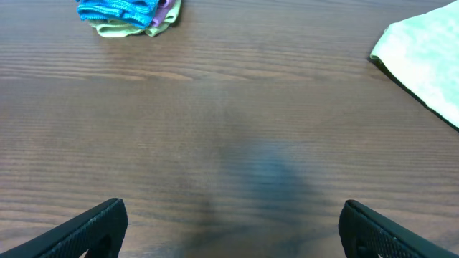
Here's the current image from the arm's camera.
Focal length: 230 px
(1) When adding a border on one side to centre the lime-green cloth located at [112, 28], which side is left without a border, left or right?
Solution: Right
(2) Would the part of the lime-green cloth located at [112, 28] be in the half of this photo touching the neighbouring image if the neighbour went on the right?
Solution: No
